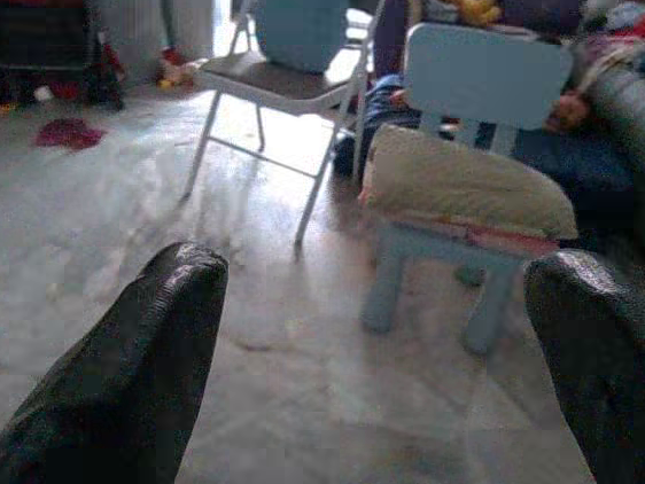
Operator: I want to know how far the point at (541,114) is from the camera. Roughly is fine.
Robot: 1.1 m.
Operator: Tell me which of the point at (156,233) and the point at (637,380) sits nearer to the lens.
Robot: The point at (637,380).
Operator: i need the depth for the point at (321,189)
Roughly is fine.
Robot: 1.6 m.
